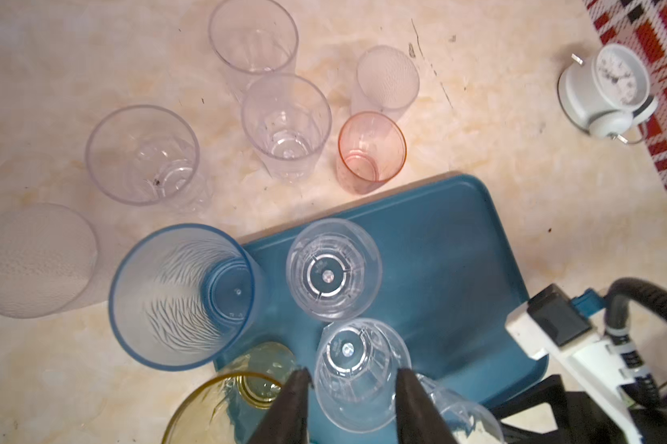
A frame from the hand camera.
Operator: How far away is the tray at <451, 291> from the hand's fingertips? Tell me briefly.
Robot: About 29.4 cm.
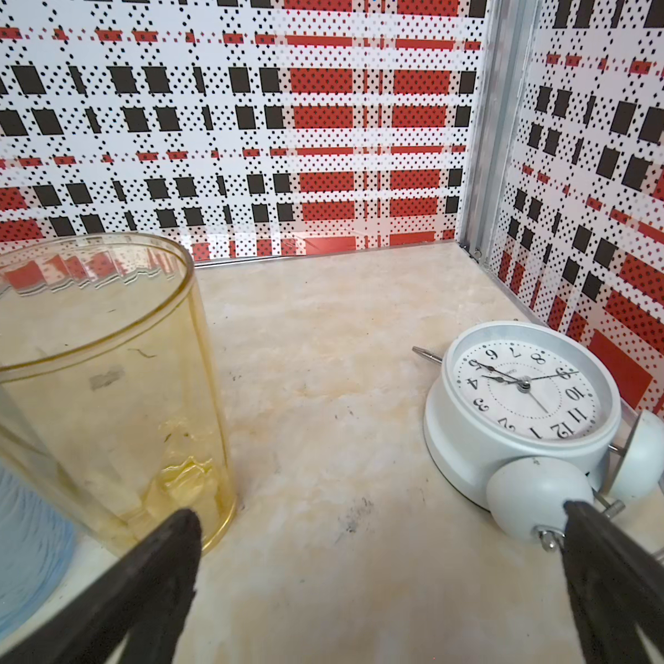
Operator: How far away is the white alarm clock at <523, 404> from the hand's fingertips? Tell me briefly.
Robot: About 15.6 cm.
